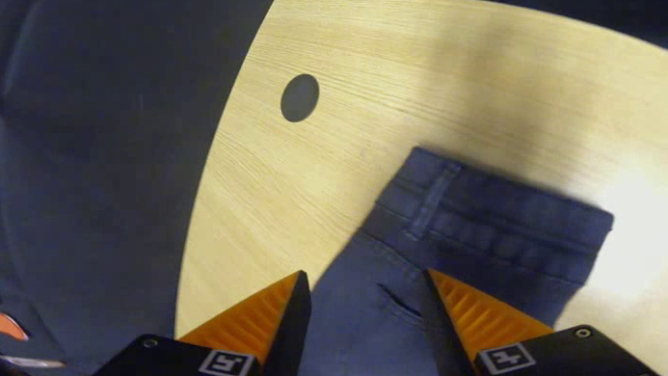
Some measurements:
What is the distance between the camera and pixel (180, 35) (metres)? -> 0.274
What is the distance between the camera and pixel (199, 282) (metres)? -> 0.430
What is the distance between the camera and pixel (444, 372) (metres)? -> 0.084
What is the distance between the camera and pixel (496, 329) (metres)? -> 0.087
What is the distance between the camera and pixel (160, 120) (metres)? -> 0.317
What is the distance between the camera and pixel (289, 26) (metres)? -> 0.321
